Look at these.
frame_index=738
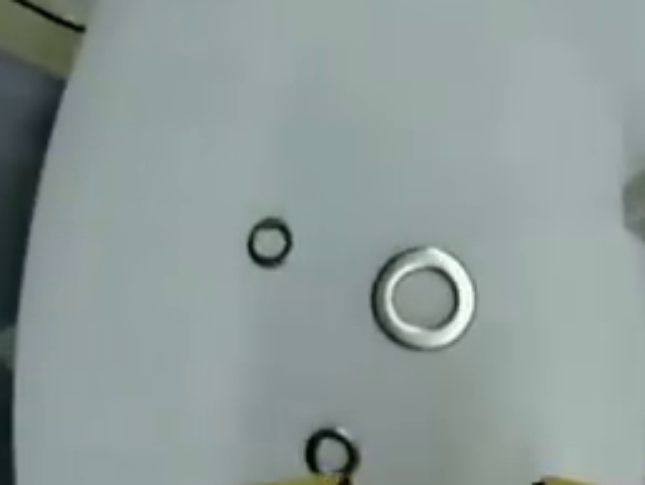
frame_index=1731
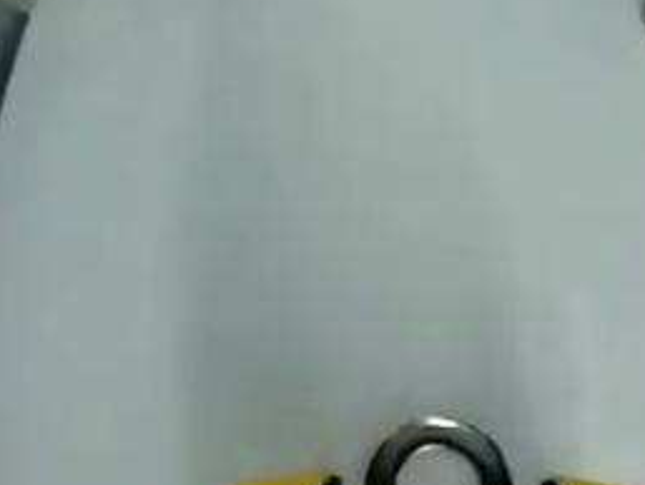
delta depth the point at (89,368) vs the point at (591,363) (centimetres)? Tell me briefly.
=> About 2.7 cm further away.
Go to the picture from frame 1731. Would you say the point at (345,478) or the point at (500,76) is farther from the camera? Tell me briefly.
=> The point at (500,76).
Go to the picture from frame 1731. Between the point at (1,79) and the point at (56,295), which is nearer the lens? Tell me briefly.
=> The point at (56,295) is closer.
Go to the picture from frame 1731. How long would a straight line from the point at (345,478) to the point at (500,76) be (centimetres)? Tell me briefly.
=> The distance is about 12.3 cm.
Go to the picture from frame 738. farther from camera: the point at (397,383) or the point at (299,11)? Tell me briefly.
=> The point at (299,11), it's more distant.
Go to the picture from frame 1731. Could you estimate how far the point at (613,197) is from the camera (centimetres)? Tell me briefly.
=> 13.1 cm or so.
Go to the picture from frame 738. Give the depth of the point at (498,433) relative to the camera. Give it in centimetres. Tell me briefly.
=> It's about 16.0 cm away.
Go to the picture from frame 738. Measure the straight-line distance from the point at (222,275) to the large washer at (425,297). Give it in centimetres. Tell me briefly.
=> I get 7.5 cm.
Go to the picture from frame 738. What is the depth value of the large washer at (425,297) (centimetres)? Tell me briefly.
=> Close to 17.9 cm.
